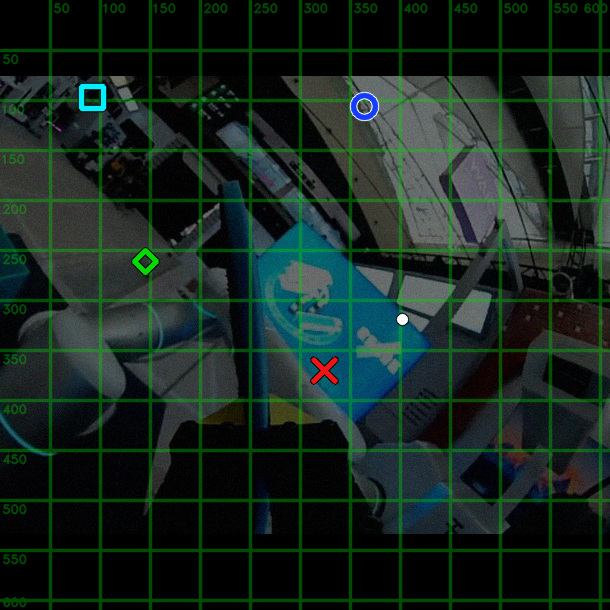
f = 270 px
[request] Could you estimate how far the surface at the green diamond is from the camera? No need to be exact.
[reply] 470 cm.
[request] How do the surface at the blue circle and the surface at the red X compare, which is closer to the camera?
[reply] The surface at the red X.
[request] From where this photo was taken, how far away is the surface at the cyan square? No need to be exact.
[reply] 350 cm.
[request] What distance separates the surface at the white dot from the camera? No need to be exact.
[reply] 141 cm.
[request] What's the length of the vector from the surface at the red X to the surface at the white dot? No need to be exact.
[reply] 50 cm.
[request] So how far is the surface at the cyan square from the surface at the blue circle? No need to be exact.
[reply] 667 cm.
